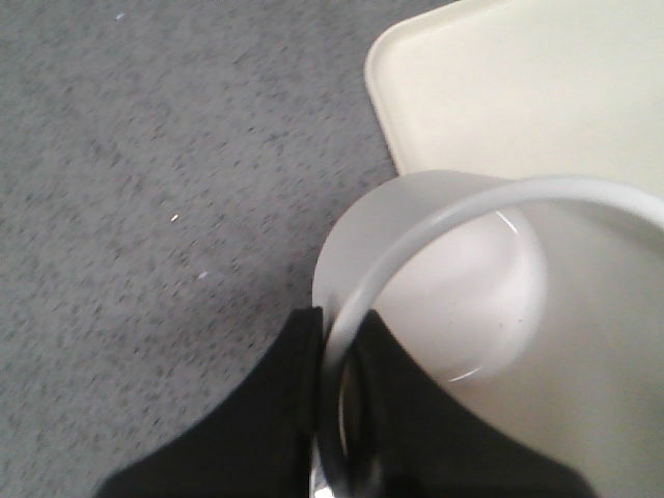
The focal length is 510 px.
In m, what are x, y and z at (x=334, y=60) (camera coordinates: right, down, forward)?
(0.001, -0.114, 0.353)

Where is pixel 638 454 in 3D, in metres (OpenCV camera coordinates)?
(0.085, 0.064, 0.143)

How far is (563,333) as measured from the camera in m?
0.172

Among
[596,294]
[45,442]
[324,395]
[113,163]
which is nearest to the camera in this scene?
[324,395]

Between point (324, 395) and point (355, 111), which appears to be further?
point (355, 111)

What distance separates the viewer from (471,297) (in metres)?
0.189

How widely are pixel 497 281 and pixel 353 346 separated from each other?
10.1 centimetres

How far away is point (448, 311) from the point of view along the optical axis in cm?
19.1

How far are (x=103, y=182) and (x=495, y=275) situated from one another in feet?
0.896

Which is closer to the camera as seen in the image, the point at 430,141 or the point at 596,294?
the point at 596,294

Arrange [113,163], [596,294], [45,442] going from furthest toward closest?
[113,163]
[45,442]
[596,294]

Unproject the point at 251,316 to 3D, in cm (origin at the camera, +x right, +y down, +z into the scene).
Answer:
(-5.0, 5.6, 31.5)

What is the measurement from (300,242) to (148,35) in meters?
0.193

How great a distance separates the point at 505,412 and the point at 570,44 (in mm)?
259

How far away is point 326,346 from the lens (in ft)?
0.347

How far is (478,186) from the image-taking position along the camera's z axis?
10.1 centimetres

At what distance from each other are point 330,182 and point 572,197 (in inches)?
9.31

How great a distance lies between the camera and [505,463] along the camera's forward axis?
63 mm

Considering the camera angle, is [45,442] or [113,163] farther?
[113,163]

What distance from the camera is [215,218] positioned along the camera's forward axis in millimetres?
333

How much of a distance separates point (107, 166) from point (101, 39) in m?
0.100

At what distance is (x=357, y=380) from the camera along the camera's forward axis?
9.7 cm

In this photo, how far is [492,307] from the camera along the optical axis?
188 mm
